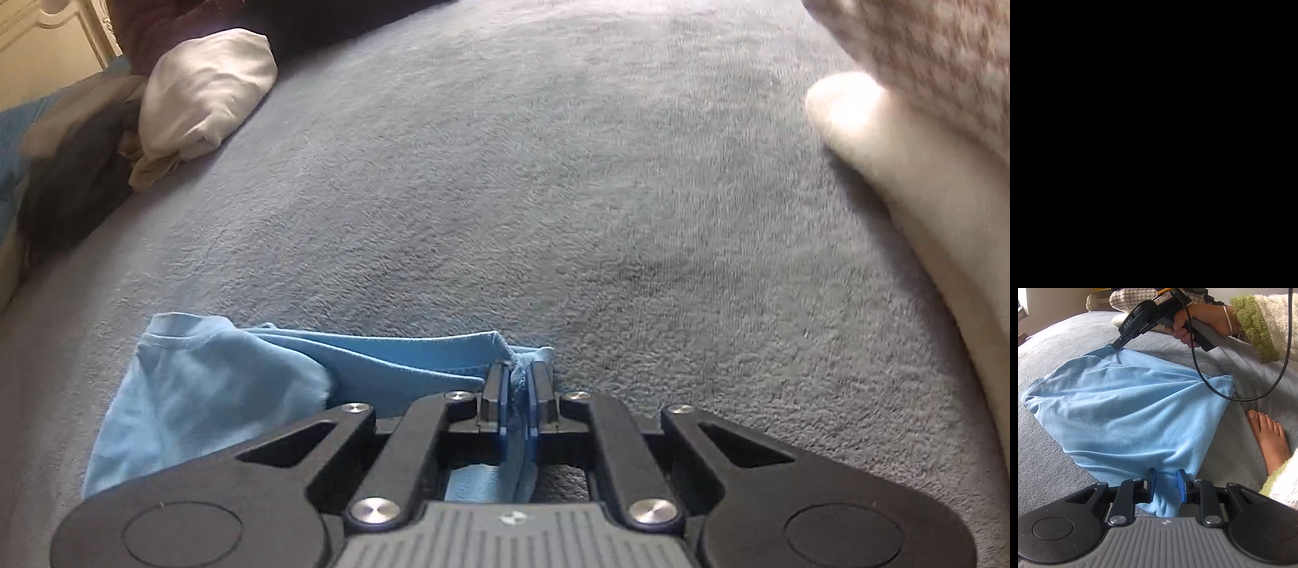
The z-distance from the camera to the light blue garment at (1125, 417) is 18 centimetres.
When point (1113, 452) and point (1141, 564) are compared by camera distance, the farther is point (1113, 452).
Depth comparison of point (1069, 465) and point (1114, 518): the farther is point (1069, 465).
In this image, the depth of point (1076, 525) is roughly 5 centimetres.
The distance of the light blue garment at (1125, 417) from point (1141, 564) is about 16 centimetres.
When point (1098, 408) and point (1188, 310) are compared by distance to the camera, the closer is point (1098, 408).
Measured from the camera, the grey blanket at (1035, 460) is 15 centimetres away.
